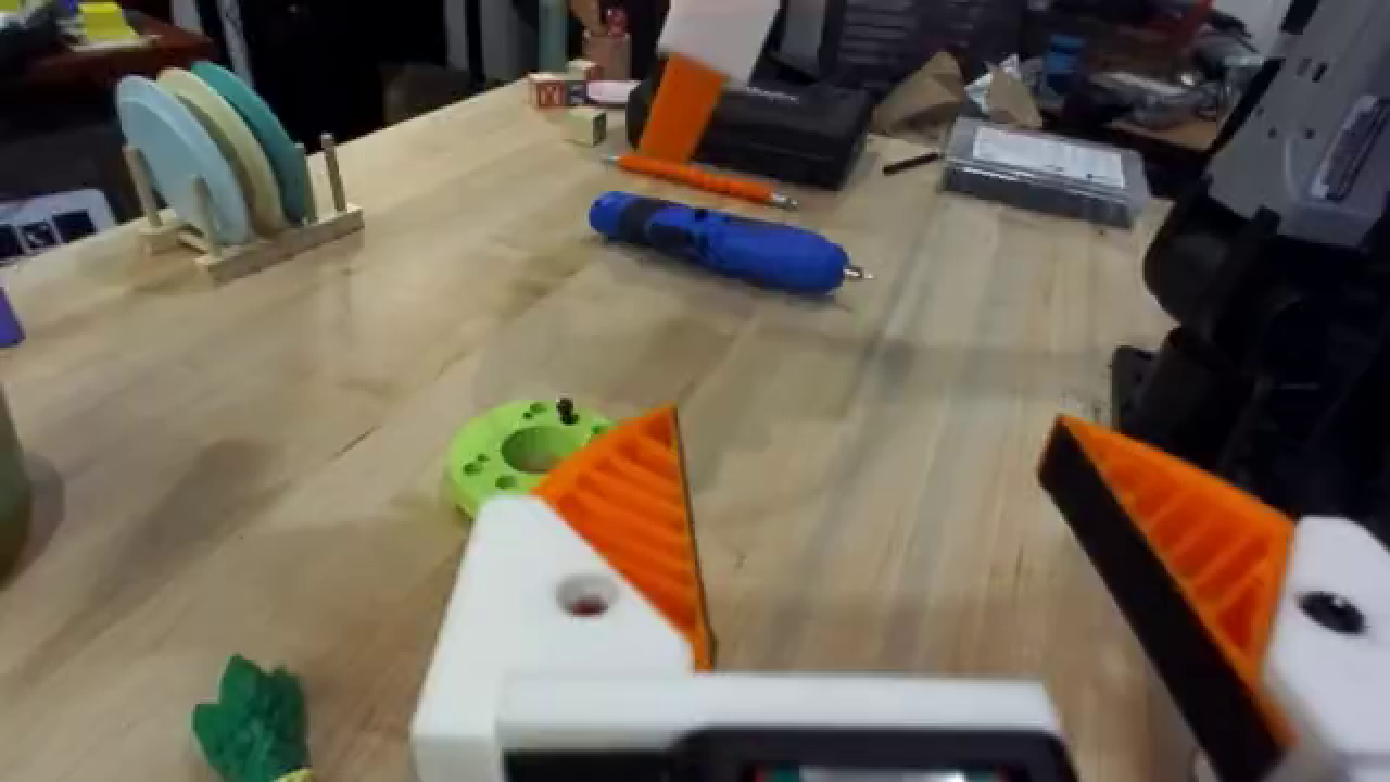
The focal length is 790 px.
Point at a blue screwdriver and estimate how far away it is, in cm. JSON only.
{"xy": [717, 244], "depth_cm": 59.3}
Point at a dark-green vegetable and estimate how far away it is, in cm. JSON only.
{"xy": [253, 717], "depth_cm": 26.7}
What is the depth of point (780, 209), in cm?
73.4
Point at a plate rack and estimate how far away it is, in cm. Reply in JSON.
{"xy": [287, 246], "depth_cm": 57.1}
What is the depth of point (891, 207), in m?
0.762
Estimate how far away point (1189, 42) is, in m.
1.497
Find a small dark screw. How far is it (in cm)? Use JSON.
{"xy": [567, 409], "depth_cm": 41.7}
